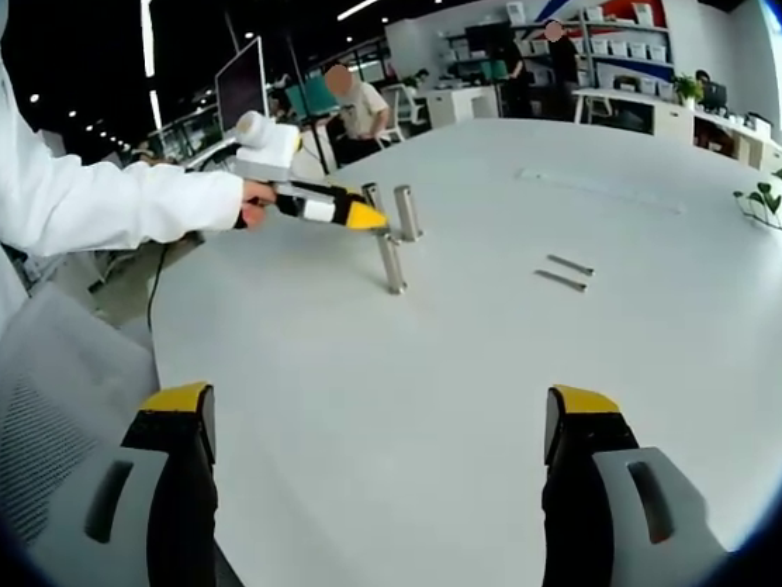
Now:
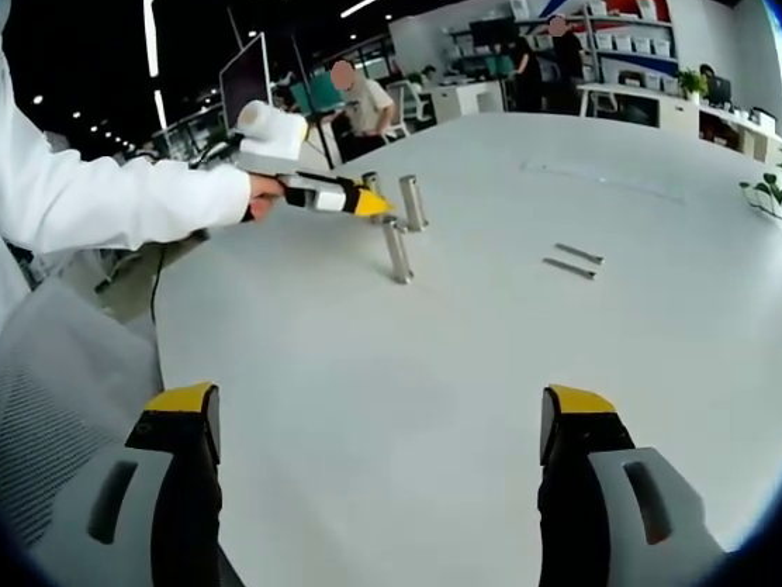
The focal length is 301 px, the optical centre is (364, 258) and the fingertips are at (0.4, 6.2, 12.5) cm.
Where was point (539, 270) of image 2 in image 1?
[530, 282]
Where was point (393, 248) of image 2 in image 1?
[387, 259]
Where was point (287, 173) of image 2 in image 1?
[280, 181]
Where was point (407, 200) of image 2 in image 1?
[401, 210]
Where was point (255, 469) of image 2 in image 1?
[249, 471]
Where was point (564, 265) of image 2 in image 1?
[555, 276]
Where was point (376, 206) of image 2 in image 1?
[370, 219]
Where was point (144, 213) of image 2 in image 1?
[143, 214]
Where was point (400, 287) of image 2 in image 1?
[393, 297]
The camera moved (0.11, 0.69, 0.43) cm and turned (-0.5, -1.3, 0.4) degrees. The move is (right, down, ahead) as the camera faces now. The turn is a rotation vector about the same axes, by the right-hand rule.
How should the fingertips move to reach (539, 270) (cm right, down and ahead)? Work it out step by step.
In image 1: (530, 282)
Lens distortion: too large to triangulate
Depth: about 23.0 cm
Right of the camera: about 15.2 cm
Down from the camera: about 1.0 cm
Offset = (right, down, depth) - fingertips = (15.2, 1.0, 23.0) - (0.4, 6.2, 12.5) = (14.8, -5.2, 10.5) cm
Between the fingers? no
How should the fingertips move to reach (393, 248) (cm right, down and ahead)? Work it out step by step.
In image 1: (387, 259)
Lens distortion: small
Without the rotation = (387, 259) rotated by (0.5, 1.3, -0.4) degrees = (394, 256)
Disparity in y = 256 - 248 = 8 px, too small to triangulate
Depth: about 25.5 cm
Right of the camera = (x - centre x) * depth / focal length = (393 - 364) * 25.5 / 301 = 2.5 cm
Down from the camera = (y - centre y) * depth / focal length = (248 - 258) * 25.5 / 301 = -0.8 cm
Offset = (right, down, depth) - fingertips = (2.5, -0.8, 25.5) - (0.4, 6.2, 12.5) = (2.1, -7.0, 13.0) cm
Between the fingers? no
